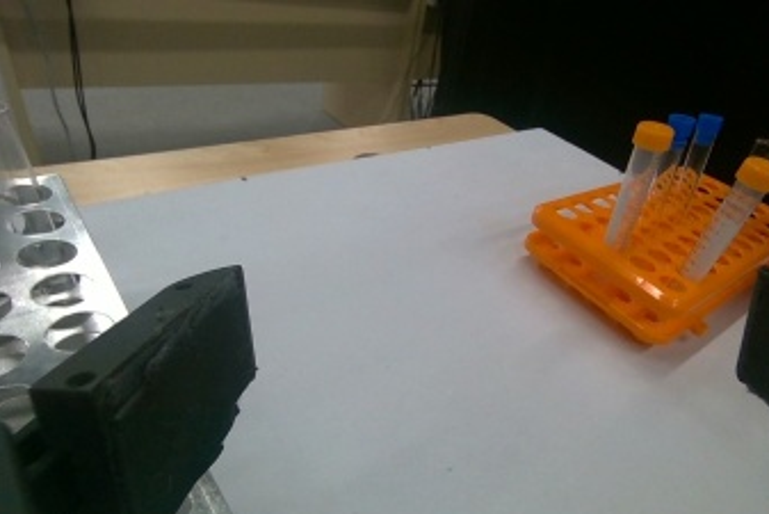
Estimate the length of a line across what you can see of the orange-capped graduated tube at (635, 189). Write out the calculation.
Real size ≈ 8.1 cm
Edges: (616, 248), (658, 122)
Size in pixels = √((658 − 616)² + (248 − 122)²) = 133 px
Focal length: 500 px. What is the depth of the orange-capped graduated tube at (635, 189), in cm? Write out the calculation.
Depth = focal length × real size / size in pixels = 500 × 8.1 / 133 = 30.5 cm
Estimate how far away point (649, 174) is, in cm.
29.4
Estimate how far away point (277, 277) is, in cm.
31.2
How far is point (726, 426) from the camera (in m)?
0.289
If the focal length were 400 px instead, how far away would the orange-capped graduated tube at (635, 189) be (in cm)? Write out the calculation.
Depth = focal length × real size / size in pixels = 400 × 8.1 / 133 = 24.4 cm
